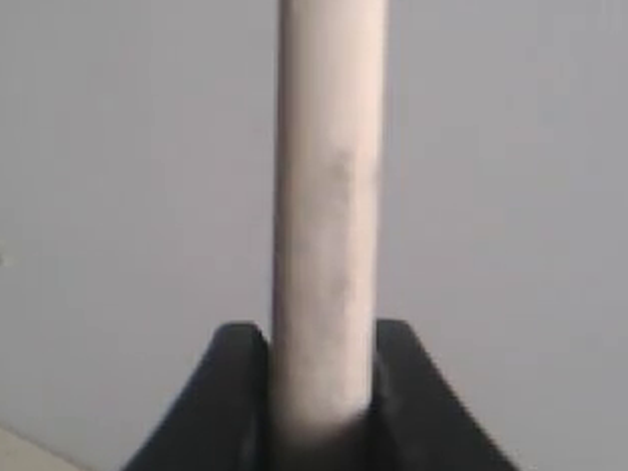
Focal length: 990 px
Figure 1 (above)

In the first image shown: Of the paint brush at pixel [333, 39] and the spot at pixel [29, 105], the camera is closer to the paint brush at pixel [333, 39].
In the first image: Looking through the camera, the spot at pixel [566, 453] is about 43.4cm away.
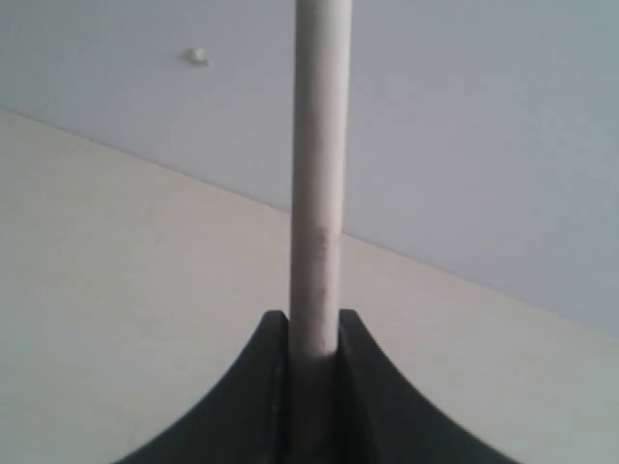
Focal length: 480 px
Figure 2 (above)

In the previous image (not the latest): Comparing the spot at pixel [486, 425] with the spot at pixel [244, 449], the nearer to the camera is the spot at pixel [244, 449].
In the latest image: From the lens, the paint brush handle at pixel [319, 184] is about 8.6cm away.
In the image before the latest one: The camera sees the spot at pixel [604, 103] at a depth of 34.7cm.
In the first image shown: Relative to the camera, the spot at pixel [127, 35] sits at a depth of 43.1cm.
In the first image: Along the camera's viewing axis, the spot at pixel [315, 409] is 9.4cm out.
